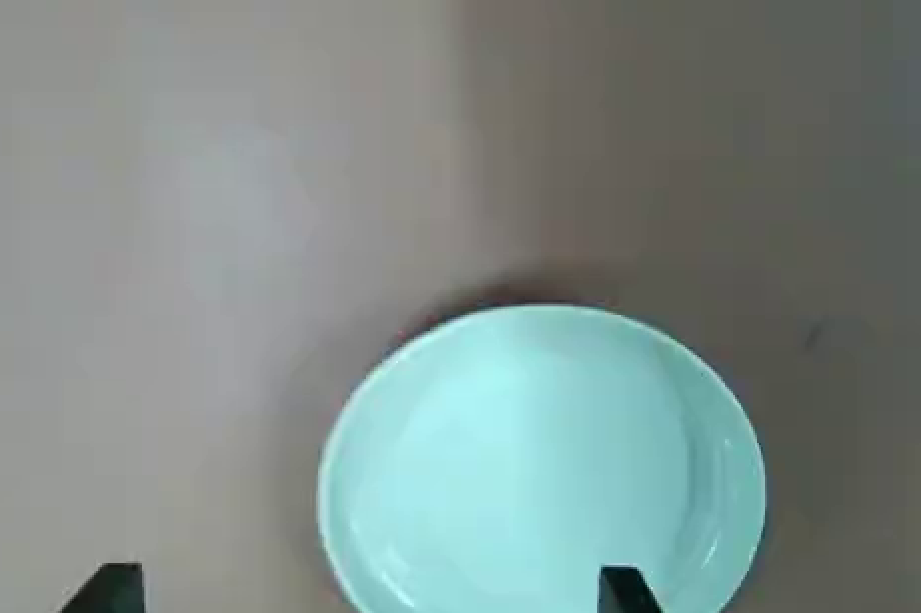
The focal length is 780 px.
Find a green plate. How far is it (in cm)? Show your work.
Location: (542, 492)
Edge pixels: (316, 498), (766, 498)
Size in the image = 766 - 316 = 450 px
Physical size ~ 19.1 cm
Distance from the camera = focal length * physical size / size in the image = 780 * 19.1 / 450 = 33.1 cm
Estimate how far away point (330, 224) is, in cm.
32.0
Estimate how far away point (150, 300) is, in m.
0.336
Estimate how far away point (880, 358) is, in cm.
32.4
